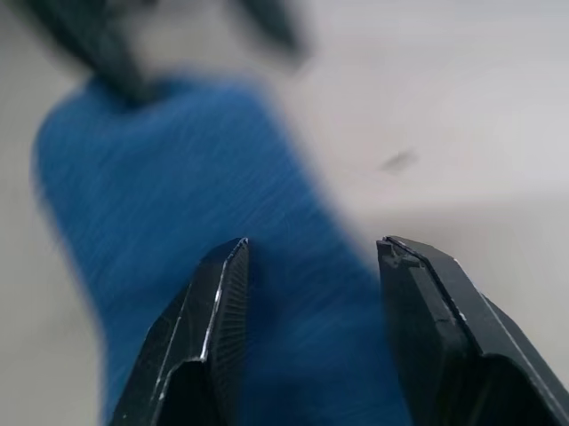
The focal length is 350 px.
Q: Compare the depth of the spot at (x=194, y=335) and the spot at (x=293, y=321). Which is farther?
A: The spot at (x=293, y=321).
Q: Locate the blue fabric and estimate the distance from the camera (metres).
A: (x=196, y=177), 0.100 m
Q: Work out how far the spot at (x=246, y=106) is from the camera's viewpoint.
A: 0.106 m.
